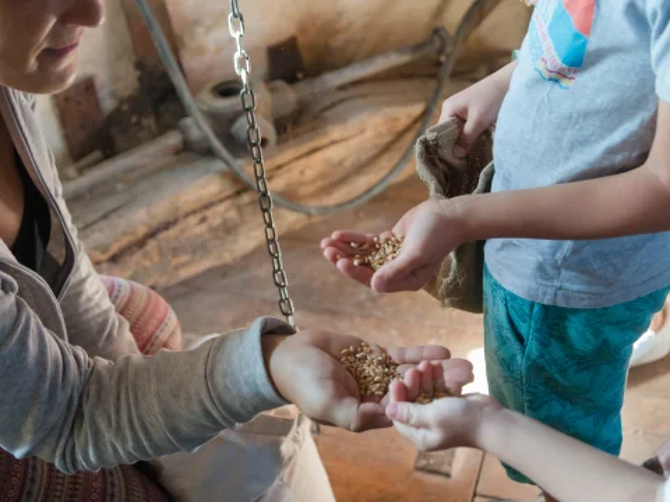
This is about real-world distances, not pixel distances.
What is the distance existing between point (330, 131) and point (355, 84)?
18cm

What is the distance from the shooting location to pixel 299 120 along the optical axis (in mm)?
2235

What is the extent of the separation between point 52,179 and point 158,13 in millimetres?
1037

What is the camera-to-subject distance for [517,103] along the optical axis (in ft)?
3.09

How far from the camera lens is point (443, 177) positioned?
111cm

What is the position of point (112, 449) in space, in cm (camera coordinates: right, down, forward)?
(-29, 26, 100)

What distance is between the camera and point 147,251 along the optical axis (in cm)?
207

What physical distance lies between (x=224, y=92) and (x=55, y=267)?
1.10m

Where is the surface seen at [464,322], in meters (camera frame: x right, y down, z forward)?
(0.33, 0.18, 1.96)

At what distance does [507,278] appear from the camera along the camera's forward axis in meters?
1.04

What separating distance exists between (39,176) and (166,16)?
111 centimetres

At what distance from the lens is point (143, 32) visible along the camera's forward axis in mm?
2117

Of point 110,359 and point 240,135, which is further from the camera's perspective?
point 240,135

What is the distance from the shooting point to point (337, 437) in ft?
5.56

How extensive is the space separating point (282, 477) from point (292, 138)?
3.94 ft

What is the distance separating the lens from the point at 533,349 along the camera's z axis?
3.46 ft

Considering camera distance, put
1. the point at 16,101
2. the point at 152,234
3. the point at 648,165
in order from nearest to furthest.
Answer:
the point at 648,165 < the point at 16,101 < the point at 152,234

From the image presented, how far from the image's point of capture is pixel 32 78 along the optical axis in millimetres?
872

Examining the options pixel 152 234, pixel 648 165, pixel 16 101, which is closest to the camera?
pixel 648 165

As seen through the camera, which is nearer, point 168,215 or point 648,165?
point 648,165

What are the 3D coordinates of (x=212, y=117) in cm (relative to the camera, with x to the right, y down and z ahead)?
(-34, -37, 215)

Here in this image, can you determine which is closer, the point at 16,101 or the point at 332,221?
the point at 16,101

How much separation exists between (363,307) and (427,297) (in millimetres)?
173
